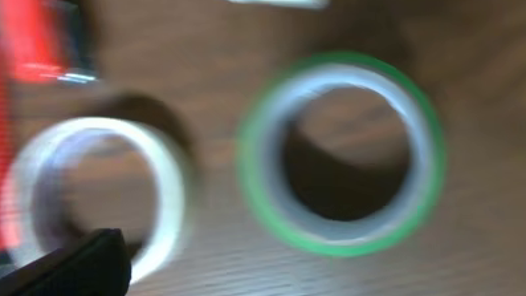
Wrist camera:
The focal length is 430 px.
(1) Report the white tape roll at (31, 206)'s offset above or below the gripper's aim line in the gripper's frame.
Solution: In the end effector's frame, the vertical correction needed to align with the white tape roll at (31, 206) is 7.3 centimetres down.
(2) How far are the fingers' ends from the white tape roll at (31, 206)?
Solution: The white tape roll at (31, 206) is located 20.7 centimetres from the end effector's fingertips.
